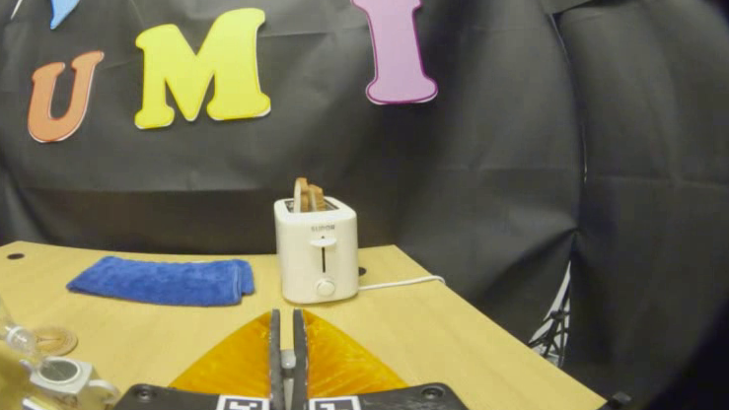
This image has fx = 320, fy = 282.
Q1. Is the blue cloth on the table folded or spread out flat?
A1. The blue cloth is folded.

Q2. If you stretched a string from the point at 68,380 straight to the surface at 184,302, how long would it be? Reply in plain English.
A2. I get 325 millimeters.

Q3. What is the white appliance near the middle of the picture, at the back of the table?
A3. It is a toaster.

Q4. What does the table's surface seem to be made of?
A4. It seems to be made of light-coloured wood or a wood-look laminate.

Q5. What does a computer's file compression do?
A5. It makes files take up less storage space by encoding their data more efficiently.

Q6. Is the surface at 46,373 or the surface at 309,211 the nearer one? Reply in plain English.
A6. The surface at 46,373 is the nearer one.

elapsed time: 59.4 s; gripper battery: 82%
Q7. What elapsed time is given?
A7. 59.4 s

Q8. In this picture, how far from the camera is the surface at 4,182? Reply in plain English.
A8. The surface at 4,182 sits about 580 millimeters away.

Q9. Tell me the distance from the camera to the point at 68,380. Reply in plain English.
A9. 143 millimeters, roughly.

